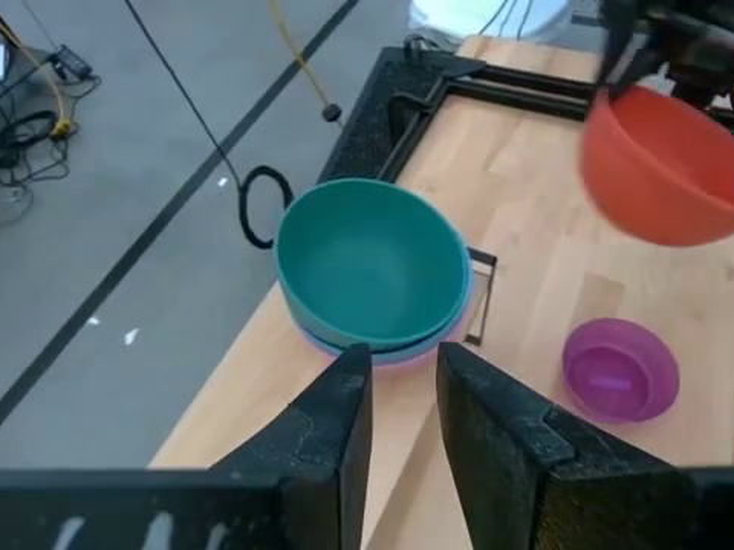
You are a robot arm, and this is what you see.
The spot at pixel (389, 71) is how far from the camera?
It's about 1.326 meters away.

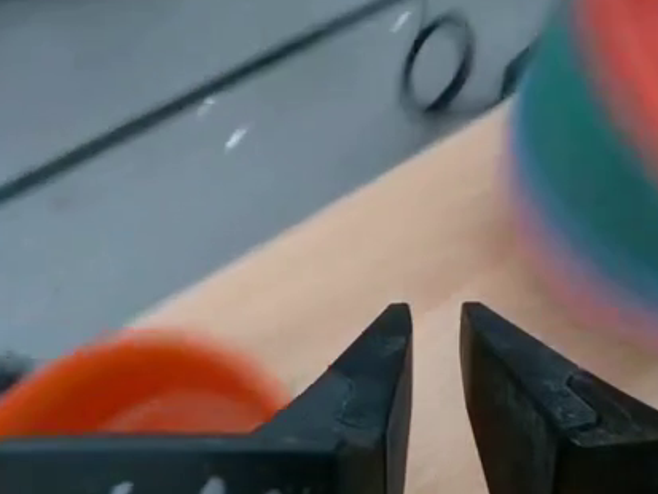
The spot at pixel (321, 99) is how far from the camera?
It's about 1.641 meters away.

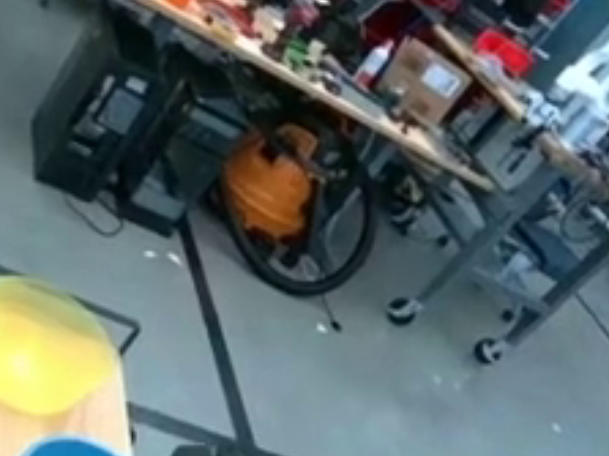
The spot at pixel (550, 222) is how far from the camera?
It's about 4.402 meters away.

